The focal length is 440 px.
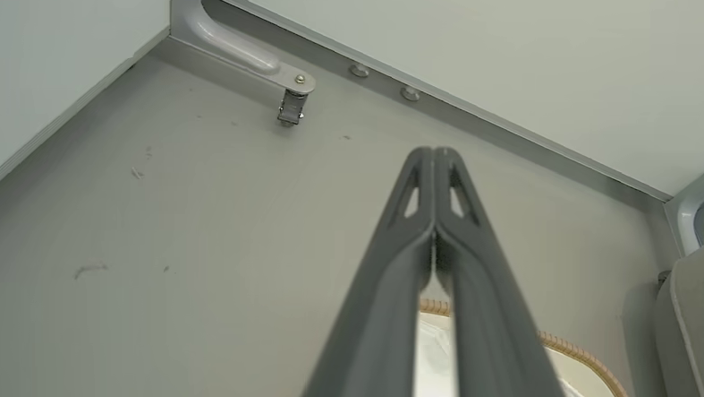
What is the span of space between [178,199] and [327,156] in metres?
0.223

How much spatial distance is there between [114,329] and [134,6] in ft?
1.200

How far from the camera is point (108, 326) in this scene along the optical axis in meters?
0.485

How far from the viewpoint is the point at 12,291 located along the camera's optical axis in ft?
1.576

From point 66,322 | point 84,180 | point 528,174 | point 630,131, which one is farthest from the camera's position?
point 528,174

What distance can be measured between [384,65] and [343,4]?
0.401 ft

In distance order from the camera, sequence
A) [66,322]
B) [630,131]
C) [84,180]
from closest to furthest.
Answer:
[66,322] < [84,180] < [630,131]

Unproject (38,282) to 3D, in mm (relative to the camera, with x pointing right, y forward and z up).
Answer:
(-321, 492, -86)

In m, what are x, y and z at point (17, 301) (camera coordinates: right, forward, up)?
(-0.330, 0.477, -0.102)

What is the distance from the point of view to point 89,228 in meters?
0.537

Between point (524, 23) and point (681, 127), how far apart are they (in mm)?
345

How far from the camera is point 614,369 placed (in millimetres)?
611

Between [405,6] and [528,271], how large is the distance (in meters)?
0.466

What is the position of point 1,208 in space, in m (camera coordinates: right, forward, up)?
(-0.383, 0.523, -0.010)

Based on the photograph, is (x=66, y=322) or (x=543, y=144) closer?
(x=66, y=322)

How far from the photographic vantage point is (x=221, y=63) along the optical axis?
0.740 metres

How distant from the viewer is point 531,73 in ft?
2.222

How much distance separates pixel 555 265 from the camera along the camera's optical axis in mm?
700

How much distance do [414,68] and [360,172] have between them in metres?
0.208

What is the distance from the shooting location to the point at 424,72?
2.405 feet

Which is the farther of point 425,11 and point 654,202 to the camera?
point 654,202

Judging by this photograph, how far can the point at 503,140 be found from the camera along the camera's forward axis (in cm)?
85.7

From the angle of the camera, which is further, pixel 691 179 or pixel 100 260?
pixel 691 179
